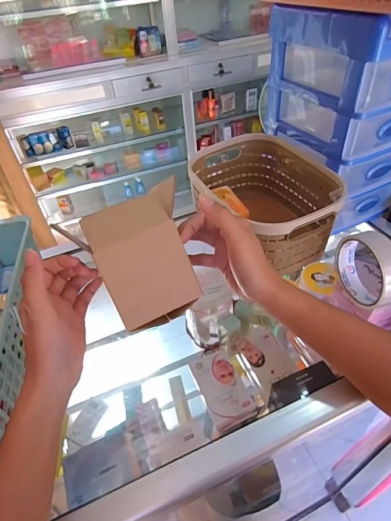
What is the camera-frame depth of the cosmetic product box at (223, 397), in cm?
55.8
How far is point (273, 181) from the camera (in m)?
0.427
